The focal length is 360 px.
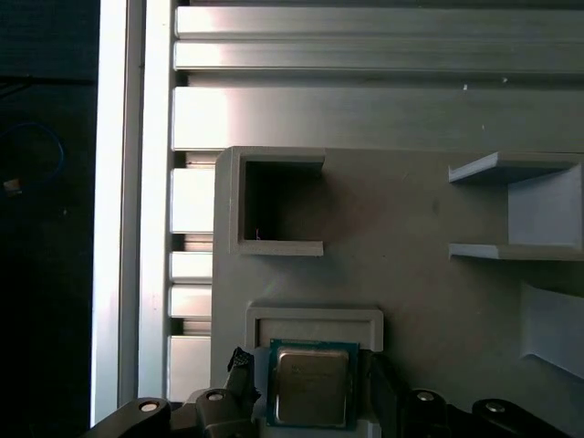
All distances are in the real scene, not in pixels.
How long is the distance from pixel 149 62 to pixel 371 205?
12.8 centimetres

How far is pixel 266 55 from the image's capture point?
0.175 m

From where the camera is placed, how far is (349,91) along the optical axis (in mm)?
173

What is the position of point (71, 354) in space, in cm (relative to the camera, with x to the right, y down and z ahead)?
(-63.7, 37.8, 102.9)

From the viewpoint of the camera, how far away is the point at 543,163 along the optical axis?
129 mm

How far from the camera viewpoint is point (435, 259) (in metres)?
0.164

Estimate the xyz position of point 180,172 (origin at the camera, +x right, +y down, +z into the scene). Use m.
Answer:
(-0.054, -0.024, 0.173)

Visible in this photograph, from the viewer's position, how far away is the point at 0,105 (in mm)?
1055

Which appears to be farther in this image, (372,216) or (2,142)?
(2,142)

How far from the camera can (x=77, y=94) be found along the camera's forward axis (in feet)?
3.455

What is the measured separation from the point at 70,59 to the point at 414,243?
4.070 ft

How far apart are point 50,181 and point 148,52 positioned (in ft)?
3.549

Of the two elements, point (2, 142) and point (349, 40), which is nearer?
point (349, 40)

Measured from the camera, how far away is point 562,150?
0.171 meters

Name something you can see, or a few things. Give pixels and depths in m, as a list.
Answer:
- cpu (312,384): 0.149 m
- walled pocket (314,318): 0.153 m

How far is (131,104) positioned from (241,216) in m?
0.095

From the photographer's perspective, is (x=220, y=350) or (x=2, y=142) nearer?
(x=220, y=350)

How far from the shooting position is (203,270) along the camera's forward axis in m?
0.171
